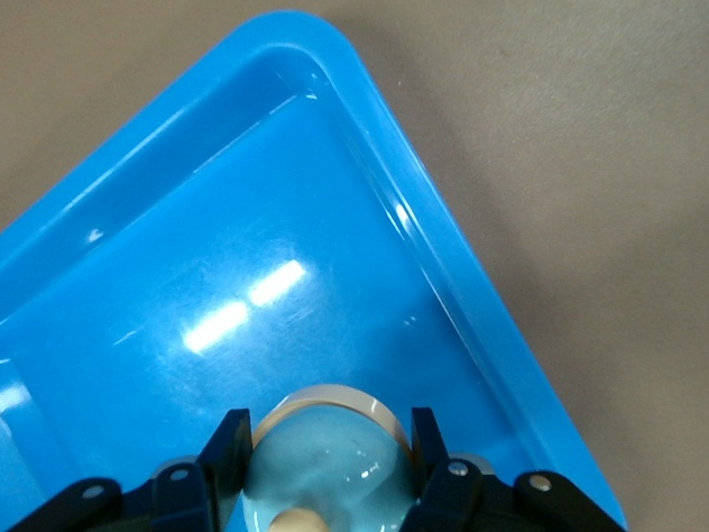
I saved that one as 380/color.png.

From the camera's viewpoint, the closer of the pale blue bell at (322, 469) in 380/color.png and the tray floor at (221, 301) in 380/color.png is the pale blue bell.
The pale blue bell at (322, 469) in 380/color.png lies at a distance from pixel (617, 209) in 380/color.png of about 14.8 cm.
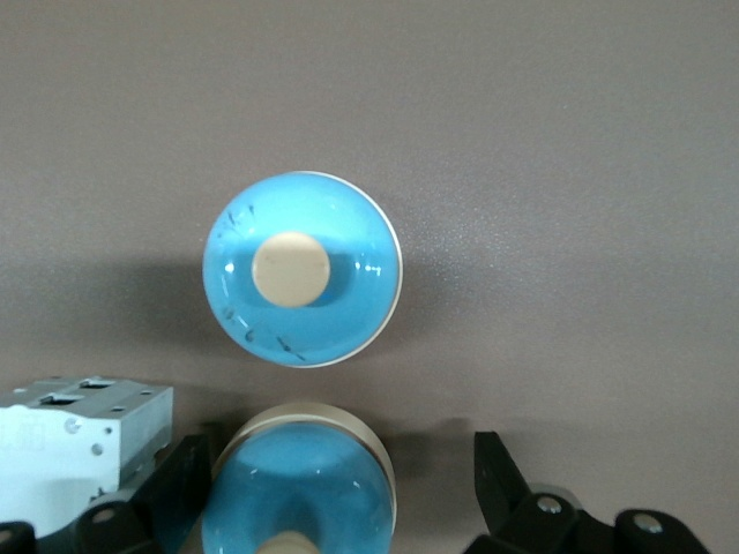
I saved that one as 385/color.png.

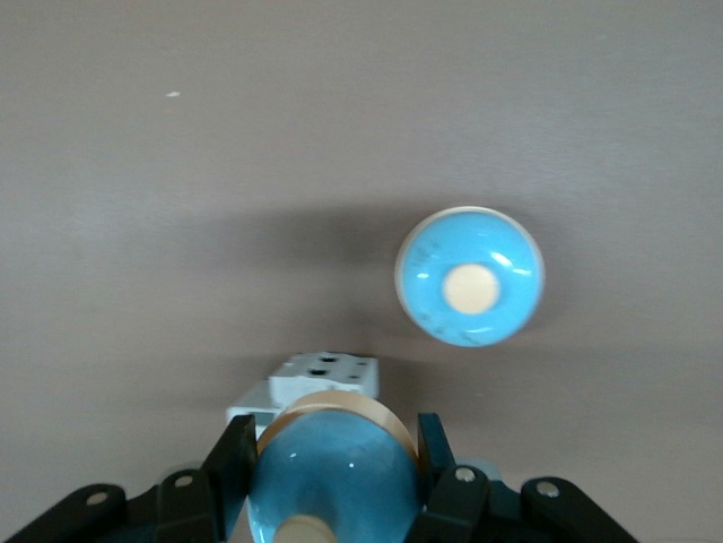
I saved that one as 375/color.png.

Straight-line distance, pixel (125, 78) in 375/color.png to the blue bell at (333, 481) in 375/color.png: 22.6 cm.
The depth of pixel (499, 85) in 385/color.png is 15.5 cm.
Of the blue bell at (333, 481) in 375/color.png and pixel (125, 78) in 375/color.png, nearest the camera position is the blue bell at (333, 481) in 375/color.png.
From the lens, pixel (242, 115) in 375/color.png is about 21.9 cm away.
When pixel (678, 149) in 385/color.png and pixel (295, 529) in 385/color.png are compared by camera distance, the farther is pixel (678, 149) in 385/color.png.
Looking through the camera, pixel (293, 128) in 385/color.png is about 15.5 cm away.
